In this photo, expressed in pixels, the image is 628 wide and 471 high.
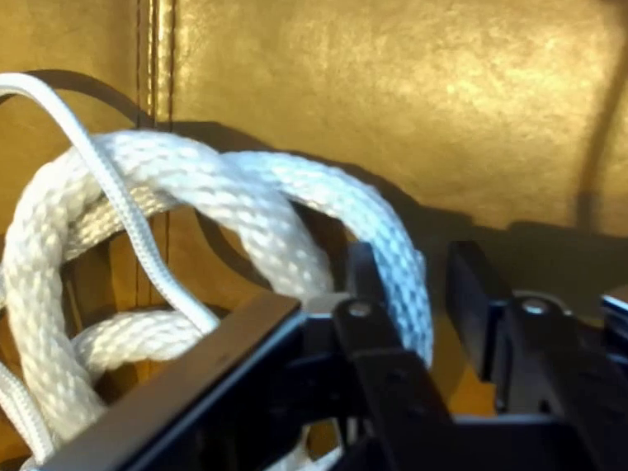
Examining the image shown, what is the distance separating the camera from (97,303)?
8.78 inches

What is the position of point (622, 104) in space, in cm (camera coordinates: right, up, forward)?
(8.2, 3.5, 16.1)

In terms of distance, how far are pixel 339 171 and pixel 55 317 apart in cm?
10.4

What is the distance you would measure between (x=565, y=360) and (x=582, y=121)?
8.8 cm

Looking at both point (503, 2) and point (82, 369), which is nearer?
point (503, 2)

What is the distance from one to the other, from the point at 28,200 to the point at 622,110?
17.3cm

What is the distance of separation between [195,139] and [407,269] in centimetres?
8.1

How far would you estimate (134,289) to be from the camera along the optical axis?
0.711ft

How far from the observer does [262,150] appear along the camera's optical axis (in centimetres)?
19.2

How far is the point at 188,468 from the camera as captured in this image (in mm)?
94

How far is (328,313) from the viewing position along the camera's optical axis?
0.13 metres

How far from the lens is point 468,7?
164 millimetres

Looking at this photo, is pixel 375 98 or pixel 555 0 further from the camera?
pixel 375 98

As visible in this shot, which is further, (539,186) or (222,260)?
(222,260)

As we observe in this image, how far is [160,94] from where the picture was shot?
196mm

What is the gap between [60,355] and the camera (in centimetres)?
19.9

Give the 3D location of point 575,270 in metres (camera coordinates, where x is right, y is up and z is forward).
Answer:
(0.076, -0.010, 0.177)

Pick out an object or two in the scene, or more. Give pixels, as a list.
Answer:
- rope [392,255]
